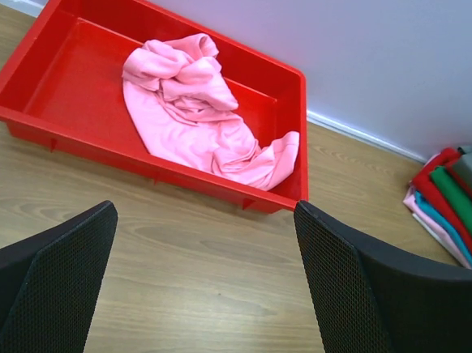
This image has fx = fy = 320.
Would advancing the gripper 50 centimetres along its pointing direction carry the fingertips beyond the point level with the red tray at <57, 91>?
Answer:
Yes.
Does the claw lie to the left of the pink cloth at <179, 99> here?
Answer:
No.
How should the gripper move laterally to line up with the red tray at <57, 91>: to the right or to the left?
Answer:
Left.
